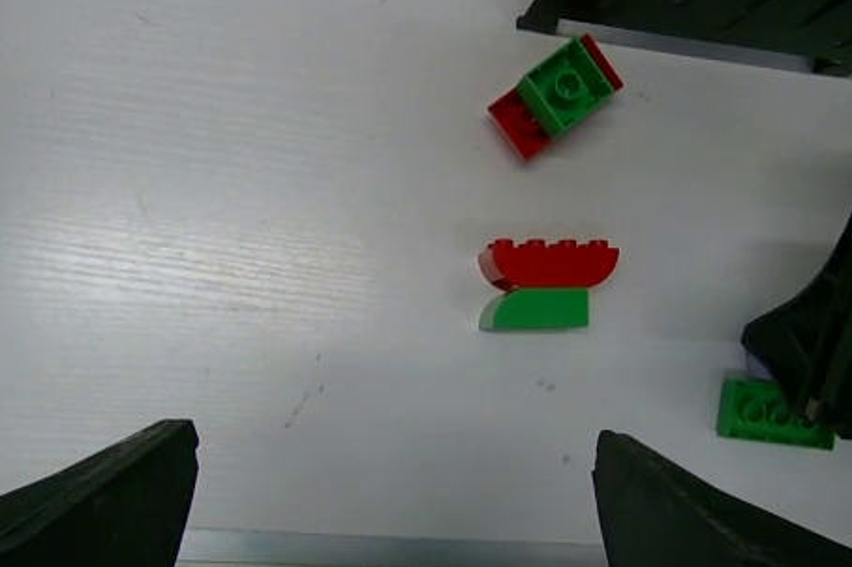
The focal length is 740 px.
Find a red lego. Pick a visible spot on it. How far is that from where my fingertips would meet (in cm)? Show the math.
Where the fingertips would meet: pixel (390, 442), depth: about 14.9 cm
Red lego: pixel (526, 136), depth: about 36.1 cm
Ahead = object depth - fingertip depth = 36.1 - 14.9 = 21.2 cm
Right of the fingertips: about 5.8 cm
Down from the fingertips: about -12.6 cm
Distance = sqrt(ahead^2 + right^2 + down^2) = sqrt(21.2^2 + 5.8^2 + (-12.6)^2) = 25.3 cm
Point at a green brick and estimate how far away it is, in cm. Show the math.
Position in the image: (567, 85)
Opposite edges: (533, 112), (595, 66)
Span in pixels = sqrt((595 - 533)^2 + (112 - 66)^2) = 77 px
Physical span: about 3.7 cm
Depth = focal length * physical span / span in pixels = 740 * 3.7 / 77 = 35.6 cm
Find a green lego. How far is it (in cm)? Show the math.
Position in the image: (530, 306)
Opposite edges: (485, 308), (588, 308)
Span in pixels = 588 - 485 = 103 px
Physical span: about 5.0 cm
Depth = focal length * physical span / span in pixels = 740 * 5.0 / 103 = 35.9 cm
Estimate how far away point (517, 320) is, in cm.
35.2
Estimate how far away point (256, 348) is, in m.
0.365
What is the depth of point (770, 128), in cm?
39.6
